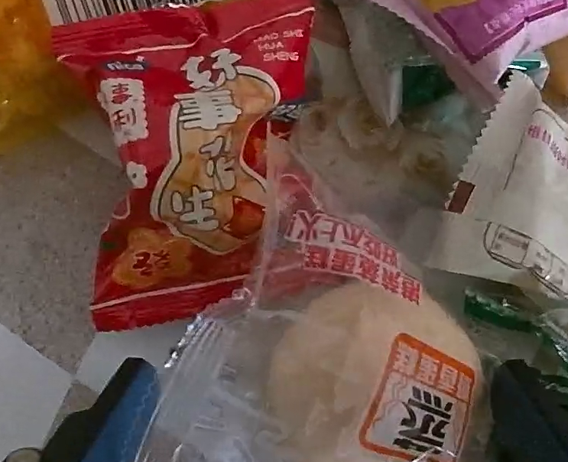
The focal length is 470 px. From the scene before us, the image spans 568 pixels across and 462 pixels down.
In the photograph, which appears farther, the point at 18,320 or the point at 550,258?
the point at 18,320

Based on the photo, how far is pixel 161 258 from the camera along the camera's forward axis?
0.366 ft

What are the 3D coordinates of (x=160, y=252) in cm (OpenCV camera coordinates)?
(-3.0, 0.5, 11.1)

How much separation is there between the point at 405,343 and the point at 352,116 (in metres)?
0.083

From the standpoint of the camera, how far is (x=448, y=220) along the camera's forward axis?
114 mm

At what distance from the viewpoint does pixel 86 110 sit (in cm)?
13.7

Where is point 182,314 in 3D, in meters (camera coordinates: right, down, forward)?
(-0.027, 0.022, 0.121)

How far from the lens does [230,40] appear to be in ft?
0.362

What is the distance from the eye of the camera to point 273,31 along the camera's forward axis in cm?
11.2

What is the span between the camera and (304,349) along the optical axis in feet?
0.292

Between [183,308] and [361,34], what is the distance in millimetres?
101

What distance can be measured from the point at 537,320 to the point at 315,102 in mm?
98

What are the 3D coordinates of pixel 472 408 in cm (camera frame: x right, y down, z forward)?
(4.3, 4.1, 9.6)

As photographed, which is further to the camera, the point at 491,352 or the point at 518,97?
the point at 491,352

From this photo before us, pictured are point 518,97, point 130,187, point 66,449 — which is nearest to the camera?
point 66,449

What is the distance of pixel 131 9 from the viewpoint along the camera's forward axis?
107 mm

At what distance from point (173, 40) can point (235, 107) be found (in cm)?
2.9

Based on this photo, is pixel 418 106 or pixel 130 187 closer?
pixel 130 187

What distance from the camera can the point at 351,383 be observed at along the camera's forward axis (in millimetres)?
87

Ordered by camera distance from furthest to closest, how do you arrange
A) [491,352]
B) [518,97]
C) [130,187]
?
[491,352] → [518,97] → [130,187]

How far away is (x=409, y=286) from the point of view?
0.326ft

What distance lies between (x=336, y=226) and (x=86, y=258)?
7.7cm

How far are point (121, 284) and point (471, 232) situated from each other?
0.290ft
